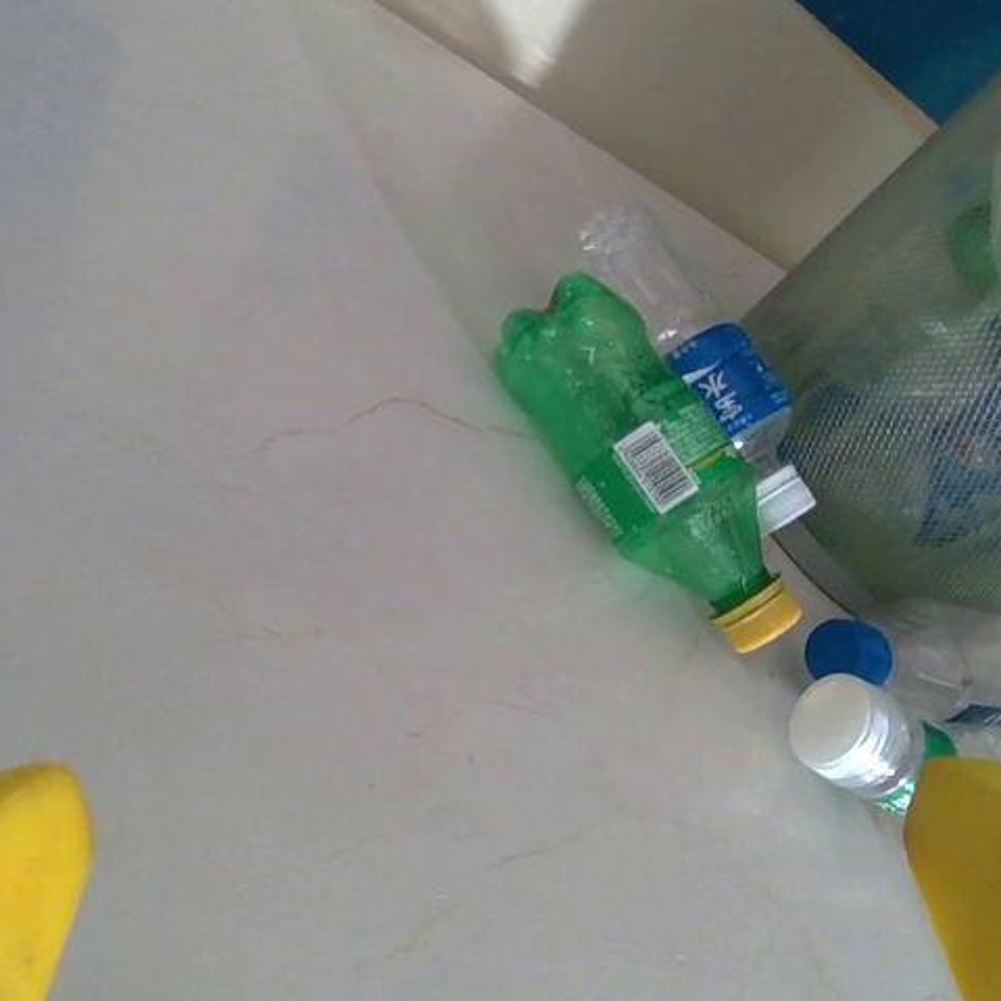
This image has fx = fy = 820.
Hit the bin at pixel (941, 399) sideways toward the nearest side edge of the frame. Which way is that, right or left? right
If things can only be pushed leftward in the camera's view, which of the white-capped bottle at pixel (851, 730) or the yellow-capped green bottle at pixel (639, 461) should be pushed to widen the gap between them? the yellow-capped green bottle
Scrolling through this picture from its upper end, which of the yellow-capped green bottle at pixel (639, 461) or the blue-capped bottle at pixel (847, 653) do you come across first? the yellow-capped green bottle
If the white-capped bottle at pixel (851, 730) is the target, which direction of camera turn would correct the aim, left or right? right
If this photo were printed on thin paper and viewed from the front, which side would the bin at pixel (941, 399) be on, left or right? right
